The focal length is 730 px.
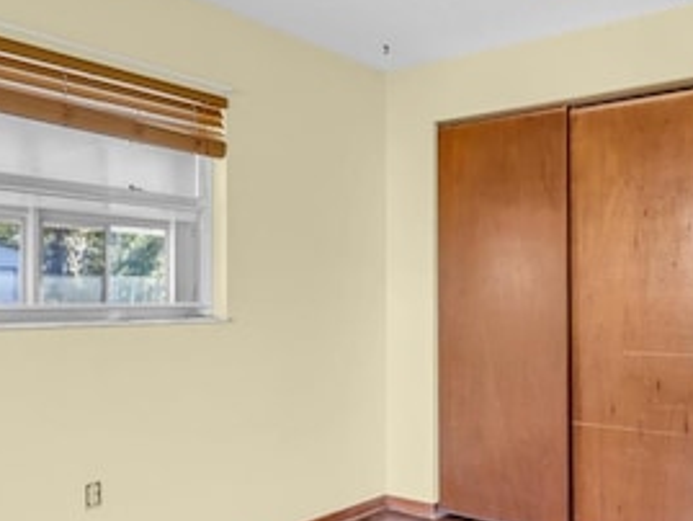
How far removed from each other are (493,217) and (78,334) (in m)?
1.98

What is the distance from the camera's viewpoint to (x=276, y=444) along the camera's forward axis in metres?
3.49

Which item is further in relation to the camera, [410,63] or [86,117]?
[410,63]

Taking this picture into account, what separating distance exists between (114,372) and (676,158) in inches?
97.8

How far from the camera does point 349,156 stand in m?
3.94

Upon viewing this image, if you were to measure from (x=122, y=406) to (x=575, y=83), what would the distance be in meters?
2.41

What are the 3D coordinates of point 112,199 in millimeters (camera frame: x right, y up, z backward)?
(-888, 226, -3120)

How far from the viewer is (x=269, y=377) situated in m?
3.49

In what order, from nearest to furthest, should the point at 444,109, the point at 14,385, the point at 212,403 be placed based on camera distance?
the point at 14,385 < the point at 212,403 < the point at 444,109

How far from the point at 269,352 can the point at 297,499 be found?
737mm

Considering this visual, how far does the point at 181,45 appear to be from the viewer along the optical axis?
10.7 ft

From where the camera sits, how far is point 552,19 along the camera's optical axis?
3269mm

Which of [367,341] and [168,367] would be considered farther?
[367,341]

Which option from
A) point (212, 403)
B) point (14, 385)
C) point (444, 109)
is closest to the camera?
point (14, 385)

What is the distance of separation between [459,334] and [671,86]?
63.5 inches

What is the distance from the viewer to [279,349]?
140 inches

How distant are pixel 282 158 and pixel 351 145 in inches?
19.7

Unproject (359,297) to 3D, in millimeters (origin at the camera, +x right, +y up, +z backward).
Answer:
(91, -207, -3966)

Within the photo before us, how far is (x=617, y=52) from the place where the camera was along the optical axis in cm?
322

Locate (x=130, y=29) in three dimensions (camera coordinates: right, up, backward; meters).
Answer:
(-0.80, 0.88, -3.10)

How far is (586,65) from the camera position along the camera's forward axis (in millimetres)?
3331

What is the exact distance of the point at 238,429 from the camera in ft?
11.0

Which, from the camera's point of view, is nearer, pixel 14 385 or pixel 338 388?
pixel 14 385
